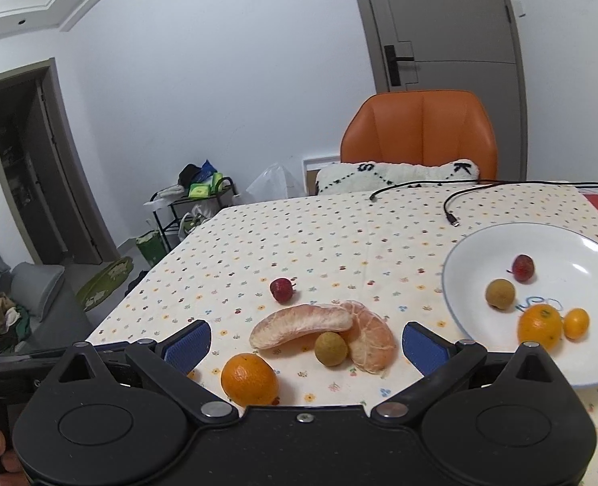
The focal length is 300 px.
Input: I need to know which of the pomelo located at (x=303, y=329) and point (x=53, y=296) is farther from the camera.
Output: I think point (x=53, y=296).
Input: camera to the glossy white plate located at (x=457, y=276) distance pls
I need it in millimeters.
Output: Close to 227 millimeters.
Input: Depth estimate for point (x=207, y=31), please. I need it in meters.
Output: Its depth is about 1.449 meters.
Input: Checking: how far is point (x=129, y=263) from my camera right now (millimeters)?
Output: I'd say 2252 millimeters.
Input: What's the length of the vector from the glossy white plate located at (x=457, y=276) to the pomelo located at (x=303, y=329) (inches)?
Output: About 5.4 inches, straight-line.
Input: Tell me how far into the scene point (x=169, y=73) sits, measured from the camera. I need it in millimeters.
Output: Roughly 1646 millimeters.
